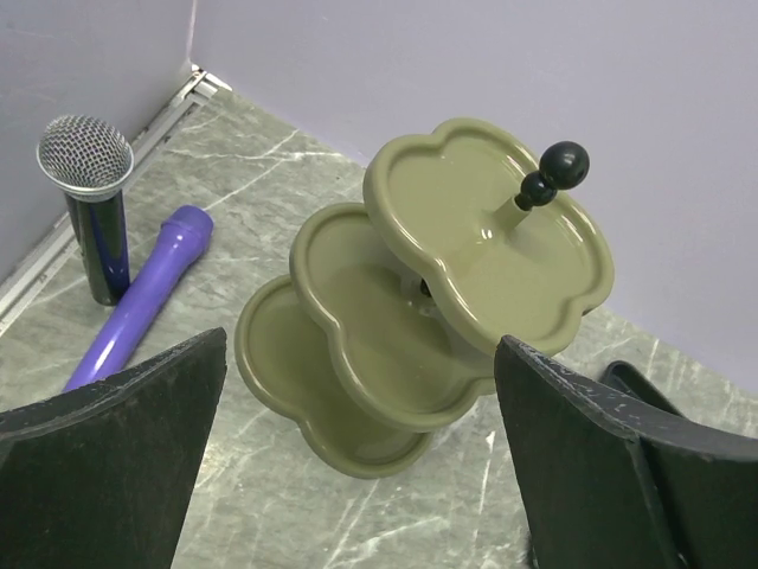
Query: In a vertically flipped version of this photo, is the purple handle on the right or left?
Result: Left.
Query: Pushed sideways the short way to the frame's border, which border does the purple handle hit, right or left?
Result: Left.
